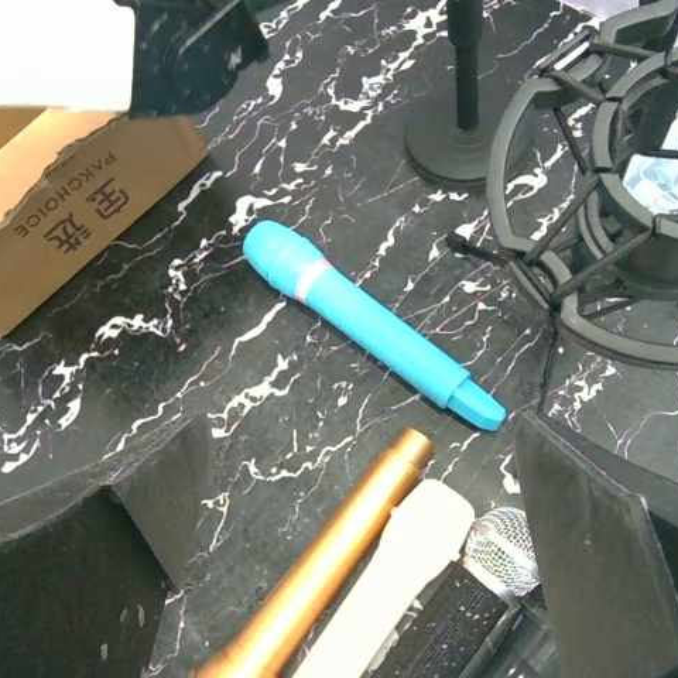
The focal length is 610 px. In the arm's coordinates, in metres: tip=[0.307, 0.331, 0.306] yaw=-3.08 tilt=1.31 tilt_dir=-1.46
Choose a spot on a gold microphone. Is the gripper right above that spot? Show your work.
Gold microphone: pixel (287, 625)
Where the gripper would land: (415, 544)
Gap right in the picture ≈ -0.080 m
Gap up in the picture ≈ -0.044 m
Picture right, in the arm's axes = (cos(yaw), sin(yaw)) = (cos(-3.08), sin(-3.08)) = (-0.998, -0.062)
Picture up, in the arm's axes = (-sin(yaw), cos(yaw)) = (0.062, -0.998)
Move = gap right × picture right + gap up × picture up = -0.080 × (-0.998, -0.062) + (-0.044) × (0.062, -0.998) = (0.077, 0.049) m
Target = tip + move = (0.307, 0.331) + (0.077, 0.049) = (0.384, 0.380) m
Distance to move = √(0.077² + 0.049²) = 0.091 m
Lined up (within 0.02 m)? 0.091 ≥ 0.02, so no
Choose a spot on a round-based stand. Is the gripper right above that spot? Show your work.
Round-based stand: pixel (445, 149)
Where the gripper would land: (415, 544)
Gap right in the picture ≈ 0.036 m
Gap up in the picture ≈ 0.313 m
Picture right, in the arm's axes = (cos(yaw), sin(yaw)) = (cos(-3.08), sin(-3.08)) = (-0.998, -0.062)
Picture up, in the arm's axes = (-sin(yaw), cos(yaw)) = (0.062, -0.998)
Move = gap right × picture right + gap up × picture up = 0.036 × (-0.998, -0.062) + 0.313 × (0.062, -0.998) = (-0.017, -0.315) m
Target = tip + move = (0.307, 0.331) + (-0.017, -0.315) = (0.290, 0.016) m
Distance to move = √((-0.017)² + (-0.315)²) = 0.315 m
Lined up (within 0.02 m)? 0.315 ≥ 0.02, so no
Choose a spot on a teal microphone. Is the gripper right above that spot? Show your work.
Teal microphone: pixel (287, 260)
Where the gripper would land: (415, 544)
Gap right in the picture ≈ -0.087 m
Gap up in the picture ≈ 0.204 m
Picture right, in the arm's axes = (cos(yaw), sin(yaw)) = (cos(-3.08), sin(-3.08)) = (-0.998, -0.062)
Picture up, in the arm's axes = (-sin(yaw), cos(yaw)) = (0.062, -0.998)
Move = gap right × picture right + gap up × picture up = -0.087 × (-0.998, -0.062) + 0.204 × (0.062, -0.998) = (0.099, -0.198) m
Target = tip + move = (0.307, 0.331) + (0.099, -0.198) = (0.406, 0.133) m
Distance to move = √(0.099² + (-0.198)²) = 0.221 m
Lined up (within 0.02 m)? 0.221 ≥ 0.02, so no
